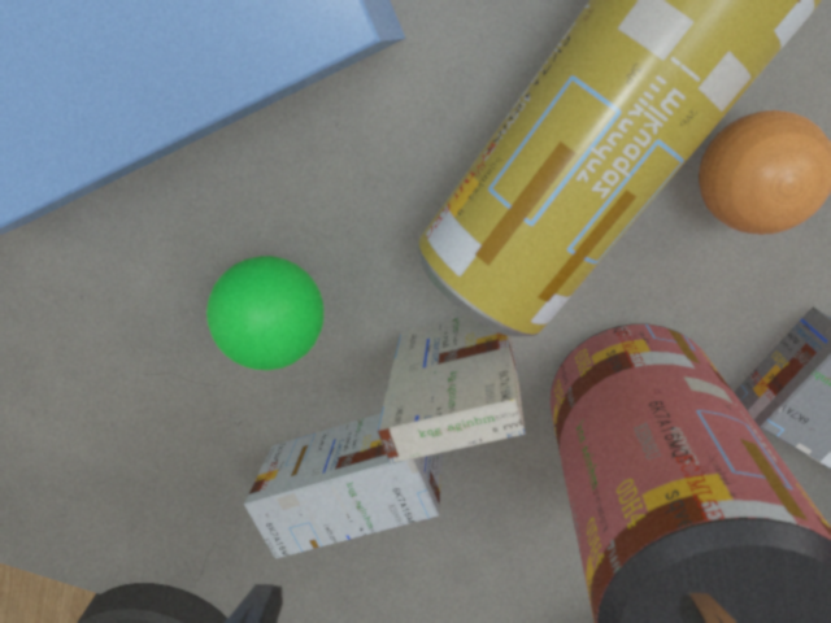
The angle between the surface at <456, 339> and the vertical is 0 degrees.
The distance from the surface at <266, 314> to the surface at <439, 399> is 0.07 meters.
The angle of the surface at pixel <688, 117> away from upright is 62 degrees.
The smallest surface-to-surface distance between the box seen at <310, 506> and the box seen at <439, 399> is 0.02 meters.
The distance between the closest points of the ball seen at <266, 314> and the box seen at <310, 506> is 0.04 meters.
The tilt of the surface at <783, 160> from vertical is 67 degrees.
